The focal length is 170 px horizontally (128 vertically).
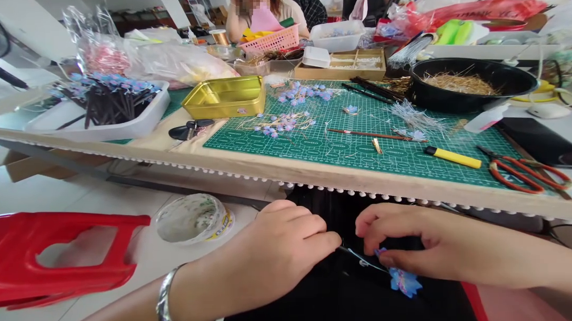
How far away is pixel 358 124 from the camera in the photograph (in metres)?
0.374

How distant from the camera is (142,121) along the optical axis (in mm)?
384

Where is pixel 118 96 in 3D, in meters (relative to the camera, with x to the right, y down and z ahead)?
(-0.398, -0.204, 0.396)

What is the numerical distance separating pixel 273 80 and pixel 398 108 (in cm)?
42.5

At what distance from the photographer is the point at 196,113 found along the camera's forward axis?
1.435ft

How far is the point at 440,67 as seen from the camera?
16.50 inches

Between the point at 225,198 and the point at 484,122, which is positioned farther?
the point at 225,198

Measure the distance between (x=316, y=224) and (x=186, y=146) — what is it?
13.65 inches

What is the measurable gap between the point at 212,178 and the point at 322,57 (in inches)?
46.98

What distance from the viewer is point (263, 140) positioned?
36.5 cm

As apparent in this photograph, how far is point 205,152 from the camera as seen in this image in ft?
1.171

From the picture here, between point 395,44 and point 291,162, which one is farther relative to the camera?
point 395,44

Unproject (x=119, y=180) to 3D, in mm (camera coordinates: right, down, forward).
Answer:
(-1133, 174, 1198)

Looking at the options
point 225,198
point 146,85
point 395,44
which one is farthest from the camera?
point 225,198

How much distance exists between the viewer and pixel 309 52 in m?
0.515

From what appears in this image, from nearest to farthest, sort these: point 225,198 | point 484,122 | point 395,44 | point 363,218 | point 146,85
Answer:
point 363,218 → point 484,122 → point 146,85 → point 395,44 → point 225,198

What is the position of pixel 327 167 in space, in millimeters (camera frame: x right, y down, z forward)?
(76, 17, 297)

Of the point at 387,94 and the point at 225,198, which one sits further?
the point at 225,198

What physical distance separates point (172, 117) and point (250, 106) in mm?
236

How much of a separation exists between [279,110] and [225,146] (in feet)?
0.645

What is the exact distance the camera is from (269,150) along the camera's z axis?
34.2cm

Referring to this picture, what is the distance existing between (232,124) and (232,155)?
5.36 inches

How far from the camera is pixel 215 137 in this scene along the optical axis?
0.385m
